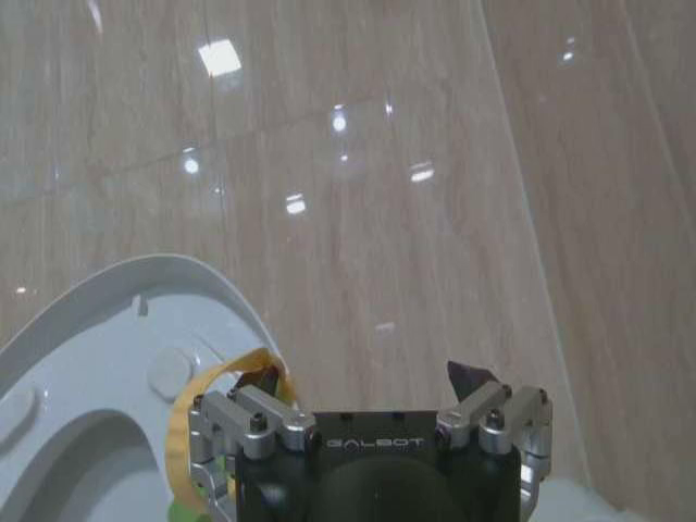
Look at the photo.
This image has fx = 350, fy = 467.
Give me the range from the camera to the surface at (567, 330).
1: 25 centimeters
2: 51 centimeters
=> 2
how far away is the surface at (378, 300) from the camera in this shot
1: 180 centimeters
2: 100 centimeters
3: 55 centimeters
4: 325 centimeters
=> 3
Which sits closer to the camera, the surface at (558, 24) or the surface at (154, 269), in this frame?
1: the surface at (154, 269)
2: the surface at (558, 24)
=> 1
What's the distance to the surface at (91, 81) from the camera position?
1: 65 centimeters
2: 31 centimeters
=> 1
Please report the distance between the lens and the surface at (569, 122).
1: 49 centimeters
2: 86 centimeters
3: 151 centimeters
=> 1
